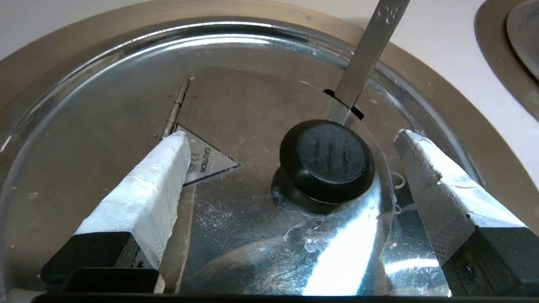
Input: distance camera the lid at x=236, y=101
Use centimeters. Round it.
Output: 17 centimeters
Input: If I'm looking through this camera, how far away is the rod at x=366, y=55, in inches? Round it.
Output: 6 inches
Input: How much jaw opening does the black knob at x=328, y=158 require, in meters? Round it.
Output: 0.04 meters
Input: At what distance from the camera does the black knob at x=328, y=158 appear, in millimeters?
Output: 125 millimeters
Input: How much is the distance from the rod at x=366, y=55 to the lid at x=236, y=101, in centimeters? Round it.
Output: 8 centimeters
